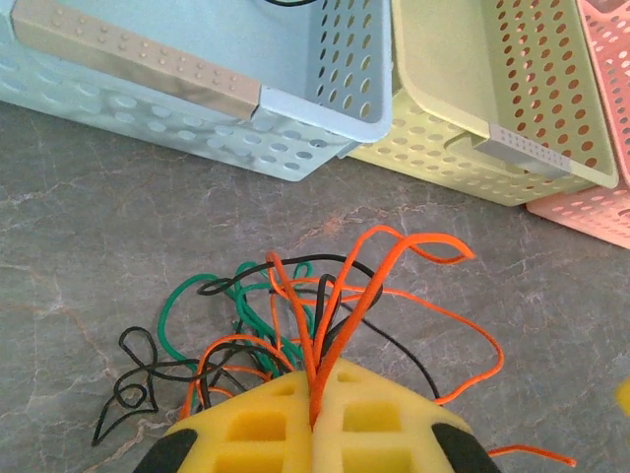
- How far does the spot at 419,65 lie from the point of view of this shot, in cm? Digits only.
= 33
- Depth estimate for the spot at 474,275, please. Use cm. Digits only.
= 30
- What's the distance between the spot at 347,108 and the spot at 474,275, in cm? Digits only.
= 18
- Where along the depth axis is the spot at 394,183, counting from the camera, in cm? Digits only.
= 29
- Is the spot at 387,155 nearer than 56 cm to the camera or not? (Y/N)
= Y
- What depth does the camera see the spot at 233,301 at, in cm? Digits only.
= 21
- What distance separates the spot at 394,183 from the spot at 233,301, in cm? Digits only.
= 15
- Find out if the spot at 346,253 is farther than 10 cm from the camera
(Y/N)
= Y
